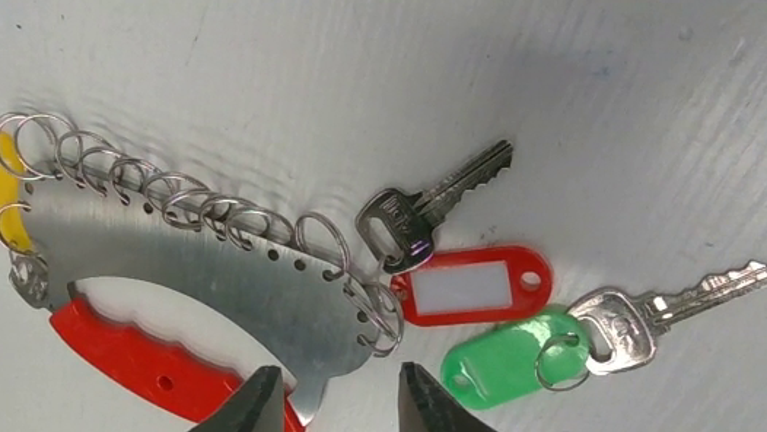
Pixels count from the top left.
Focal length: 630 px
**Question:** If the photo is cropped starting at the lower edge, would the red-tagged key @ <479, 286> be removed before the green-tagged key @ <509, 364>?
**Answer:** No

**Question:** If the gripper pulled the red-tagged key @ <479, 286> sideways toward itself, which way would the red-tagged key @ <479, 286> slide, right or left, from the camera's view?
**Answer:** Left

**Question:** After mirroring the image top-to-bottom, on which side of the gripper, left or right, would the red-tagged key @ <479, 286> sit?
**Answer:** Right

